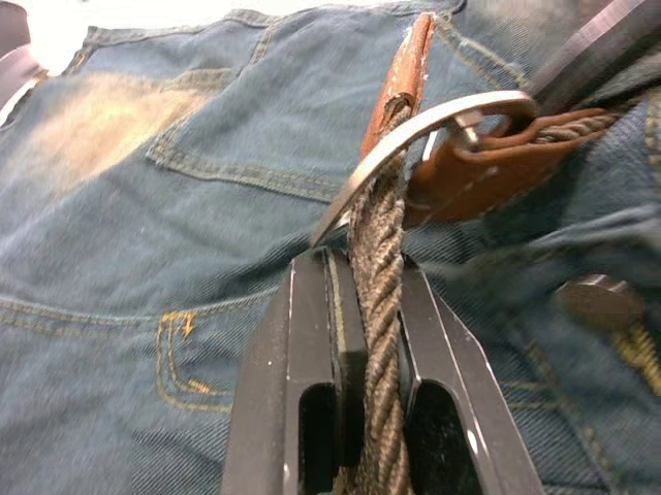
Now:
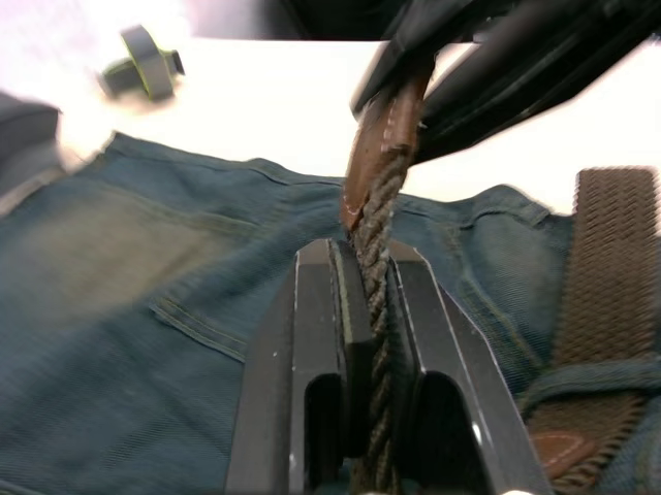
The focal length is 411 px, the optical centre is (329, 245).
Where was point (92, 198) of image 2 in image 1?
[79, 88]
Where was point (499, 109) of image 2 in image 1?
moved
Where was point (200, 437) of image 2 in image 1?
[212, 248]
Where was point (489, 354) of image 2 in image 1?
on the gripper
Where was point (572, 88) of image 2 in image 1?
moved
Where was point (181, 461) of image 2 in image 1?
[197, 269]
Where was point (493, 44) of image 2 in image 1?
out of view
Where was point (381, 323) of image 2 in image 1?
on the gripper
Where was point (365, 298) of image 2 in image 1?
on the gripper
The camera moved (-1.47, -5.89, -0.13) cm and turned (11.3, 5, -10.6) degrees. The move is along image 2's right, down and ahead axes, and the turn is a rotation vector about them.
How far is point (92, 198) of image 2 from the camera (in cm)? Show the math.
Same point in image 1: (79, 88)
Lens distortion: small
With the camera's turn undone = (79, 88) rotated by (-11.3, -5, 10.6) degrees = (72, 124)
Parallax in y = 124 − 198 = -74 px
Pixels from centre = 124 − 245 = -121 px
Depth = (focal length × move down − pixels from centre × move ahead) / parallax = (411 × (-5.89) − (-121) × (-0.13)) / (-74) = (-2420.79 − 15.73) / (-74) = -2436.52 / (-74) = 32.9 cm
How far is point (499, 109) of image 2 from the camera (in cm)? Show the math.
Same point in image 1: it moved, so can't triangulate
Estimated depth ≈ 10.1 cm
